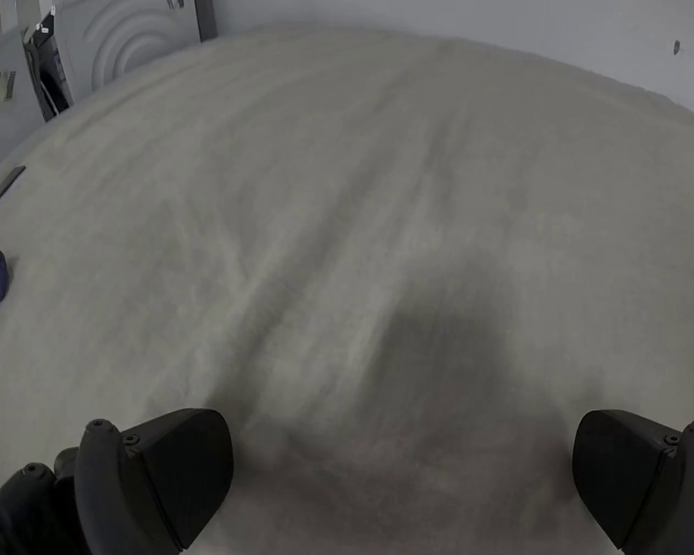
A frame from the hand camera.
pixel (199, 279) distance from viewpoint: 0.133 m.
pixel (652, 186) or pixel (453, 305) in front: Pixel (453, 305).
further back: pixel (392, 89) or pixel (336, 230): Pixel (392, 89).
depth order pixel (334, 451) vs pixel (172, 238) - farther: Pixel (172, 238).
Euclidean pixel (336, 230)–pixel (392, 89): 0.205 m.
